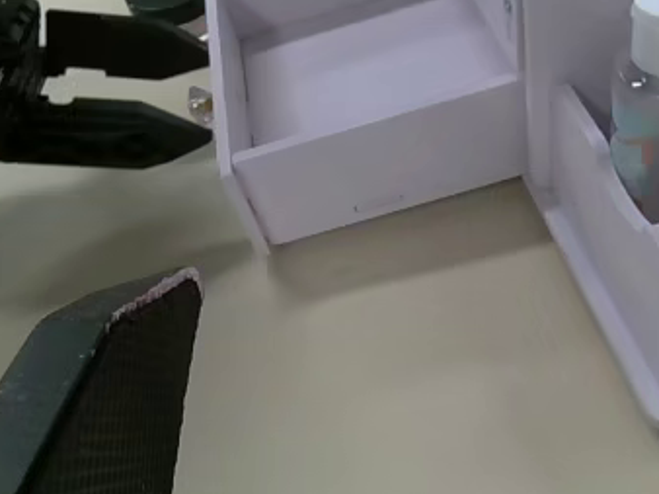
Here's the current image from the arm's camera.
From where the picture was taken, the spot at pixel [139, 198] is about 36.0 centimeters away.
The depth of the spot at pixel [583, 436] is 24.1 centimeters.
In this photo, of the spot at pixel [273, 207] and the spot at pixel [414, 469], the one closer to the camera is the spot at pixel [414, 469].
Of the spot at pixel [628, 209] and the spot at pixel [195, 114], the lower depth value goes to the spot at pixel [628, 209].
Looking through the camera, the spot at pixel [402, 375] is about 27.1 centimeters away.
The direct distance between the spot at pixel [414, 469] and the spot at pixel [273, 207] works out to 11.3 centimeters.
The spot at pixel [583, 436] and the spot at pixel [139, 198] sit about 22.3 centimeters from each other.
